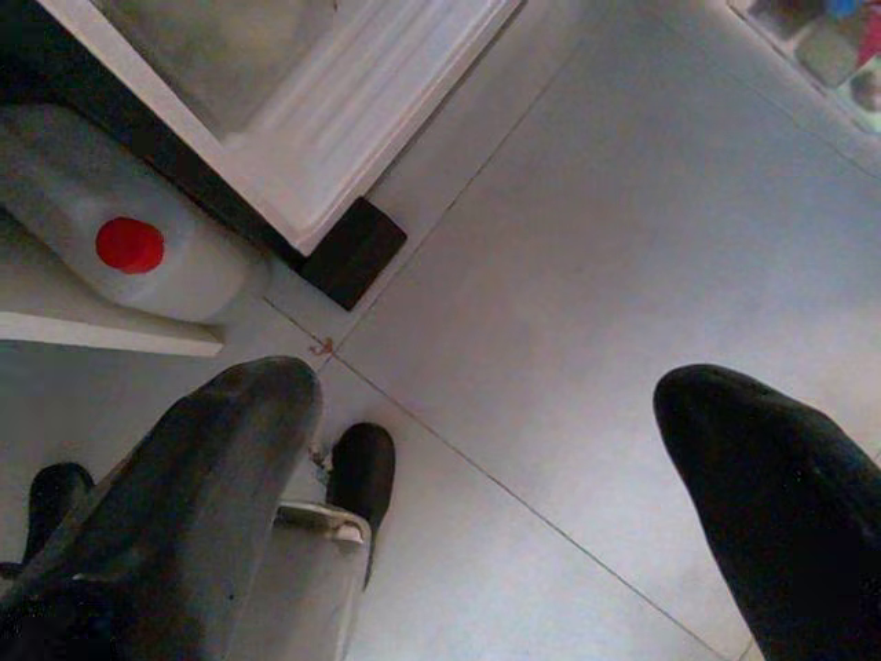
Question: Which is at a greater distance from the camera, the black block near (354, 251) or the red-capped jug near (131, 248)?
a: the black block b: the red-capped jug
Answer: a

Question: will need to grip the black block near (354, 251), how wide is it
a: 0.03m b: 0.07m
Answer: b

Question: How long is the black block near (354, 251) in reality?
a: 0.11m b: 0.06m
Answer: a

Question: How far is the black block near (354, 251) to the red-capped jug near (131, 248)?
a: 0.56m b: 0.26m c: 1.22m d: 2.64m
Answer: b

